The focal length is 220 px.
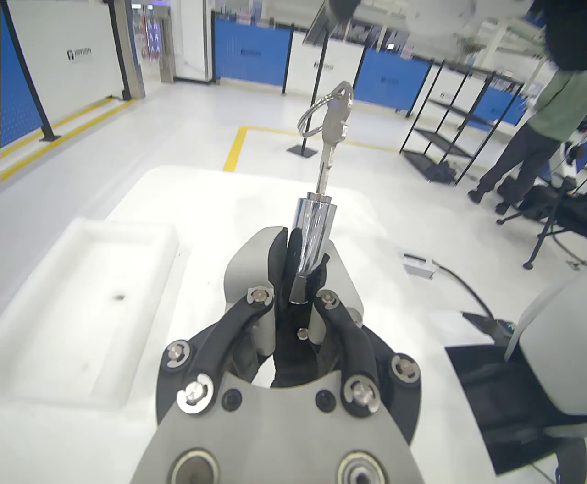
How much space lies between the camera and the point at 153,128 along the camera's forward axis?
93.13 inches

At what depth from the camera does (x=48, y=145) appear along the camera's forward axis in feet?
5.94

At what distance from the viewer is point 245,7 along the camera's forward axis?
151.12 inches

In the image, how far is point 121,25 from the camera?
248.2 centimetres

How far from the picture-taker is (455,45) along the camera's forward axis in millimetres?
4188

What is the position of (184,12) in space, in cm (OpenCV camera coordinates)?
(-163.5, -395.6, 339.1)

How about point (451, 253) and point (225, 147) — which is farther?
point (225, 147)

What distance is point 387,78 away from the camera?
429.9 centimetres

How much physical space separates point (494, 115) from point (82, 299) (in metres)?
6.05

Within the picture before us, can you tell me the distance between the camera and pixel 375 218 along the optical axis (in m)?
0.55

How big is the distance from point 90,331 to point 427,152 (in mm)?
3928

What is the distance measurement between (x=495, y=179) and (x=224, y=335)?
303.0 centimetres

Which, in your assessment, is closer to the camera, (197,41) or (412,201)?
(412,201)

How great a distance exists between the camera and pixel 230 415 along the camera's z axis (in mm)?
54

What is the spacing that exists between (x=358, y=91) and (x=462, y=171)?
299.2 cm

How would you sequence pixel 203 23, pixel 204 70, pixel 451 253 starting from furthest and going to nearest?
pixel 204 70 → pixel 203 23 → pixel 451 253

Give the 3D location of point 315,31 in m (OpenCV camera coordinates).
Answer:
(0.258, -1.619, 1.562)

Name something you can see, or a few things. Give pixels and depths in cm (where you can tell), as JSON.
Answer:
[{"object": "shallow white foam tray", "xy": [87, 310], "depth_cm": 27.5}, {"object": "lock", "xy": [312, 238], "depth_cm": 10.7}, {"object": "cable", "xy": [463, 283]}, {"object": "silver key", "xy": [330, 137], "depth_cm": 11.0}]
